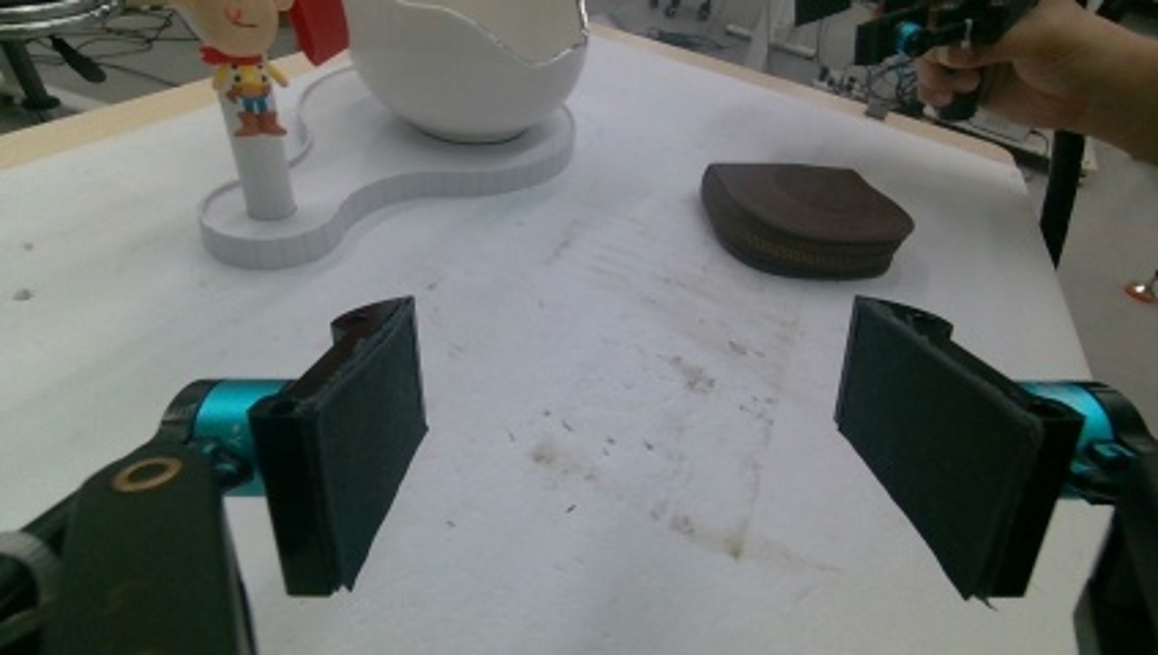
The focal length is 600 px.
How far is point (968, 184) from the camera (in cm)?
46.2
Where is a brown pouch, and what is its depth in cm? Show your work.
Position in the image: (807, 225)
Edges: (711, 221), (910, 221)
Size in the image = 910 - 711 = 199 px
Physical size ~ 11.0 cm
Depth = focal length * physical size / size in the image = 600 * 11.0 / 199 = 33.2 cm
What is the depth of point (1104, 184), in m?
2.372
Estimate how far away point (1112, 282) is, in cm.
174.1
